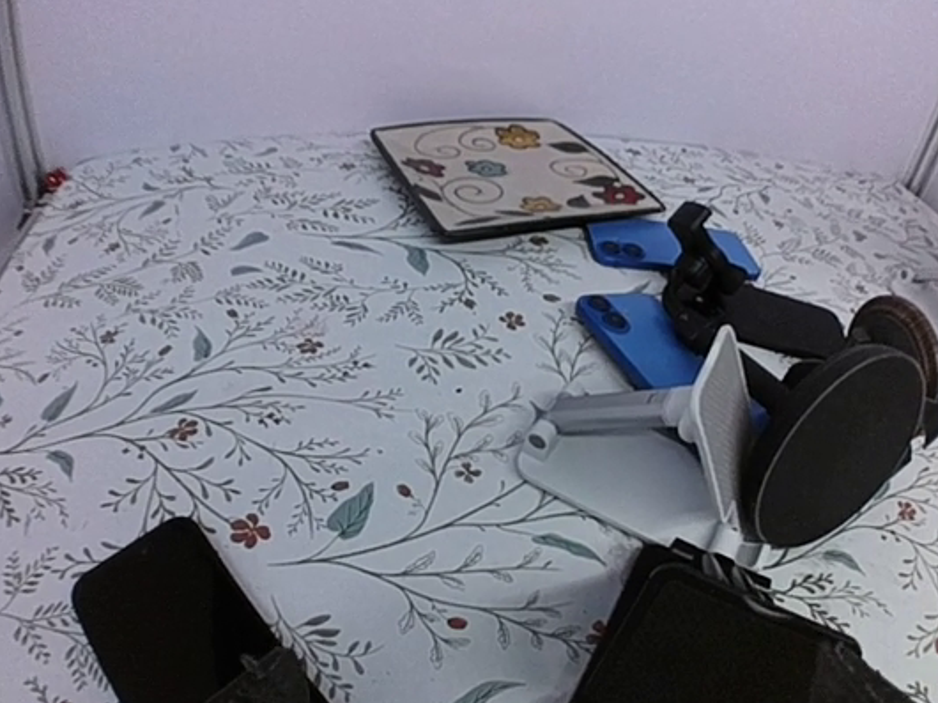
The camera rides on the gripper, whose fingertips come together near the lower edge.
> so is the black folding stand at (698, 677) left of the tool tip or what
No
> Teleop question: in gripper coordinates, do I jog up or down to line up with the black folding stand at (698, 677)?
Down
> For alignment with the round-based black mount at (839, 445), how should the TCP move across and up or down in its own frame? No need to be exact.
13 cm right; 5 cm down
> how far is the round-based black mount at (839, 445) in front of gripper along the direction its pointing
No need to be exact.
About 16 cm
